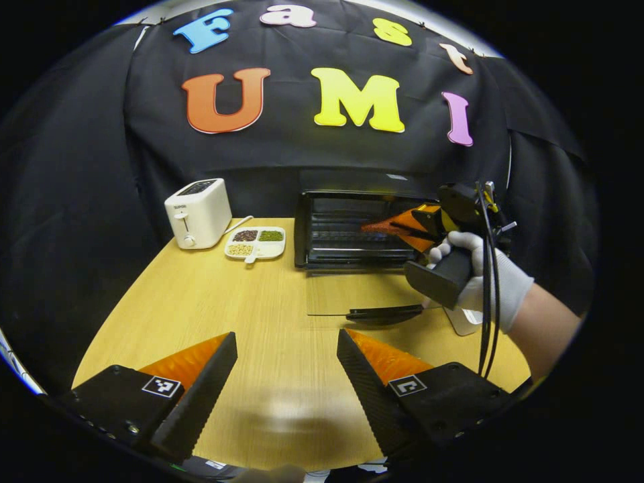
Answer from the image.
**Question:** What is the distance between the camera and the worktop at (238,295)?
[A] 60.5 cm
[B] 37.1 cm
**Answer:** B

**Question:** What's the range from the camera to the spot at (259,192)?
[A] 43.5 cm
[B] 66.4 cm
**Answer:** B

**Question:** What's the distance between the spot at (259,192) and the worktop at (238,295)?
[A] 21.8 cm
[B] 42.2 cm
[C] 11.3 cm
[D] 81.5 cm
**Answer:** B

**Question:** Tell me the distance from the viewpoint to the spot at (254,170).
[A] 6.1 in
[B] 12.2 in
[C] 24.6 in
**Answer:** C

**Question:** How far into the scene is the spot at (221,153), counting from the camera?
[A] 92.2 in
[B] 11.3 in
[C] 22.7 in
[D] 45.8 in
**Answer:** C

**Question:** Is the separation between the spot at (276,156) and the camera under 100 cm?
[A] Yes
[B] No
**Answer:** A

